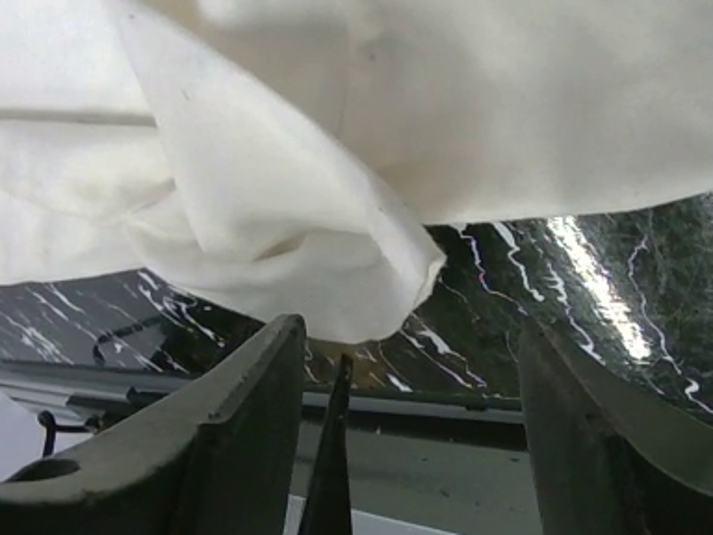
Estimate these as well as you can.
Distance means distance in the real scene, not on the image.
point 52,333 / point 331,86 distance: 45 centimeters
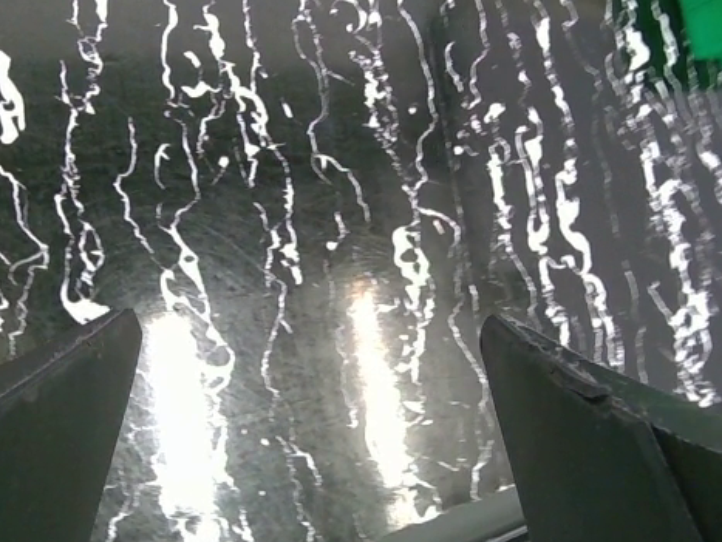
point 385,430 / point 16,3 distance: 35 centimeters
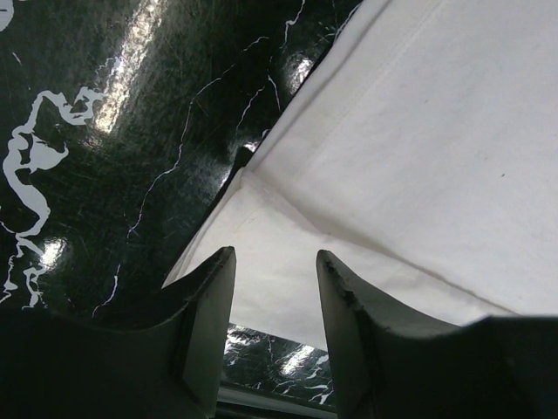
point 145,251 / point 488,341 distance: 20 centimeters
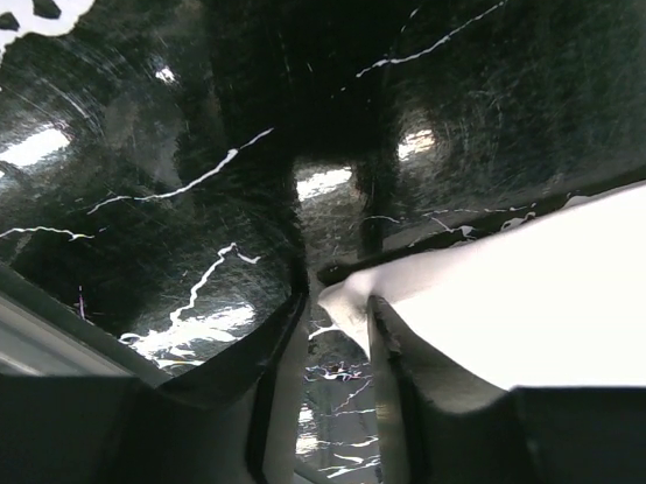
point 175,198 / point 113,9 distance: 5 centimeters
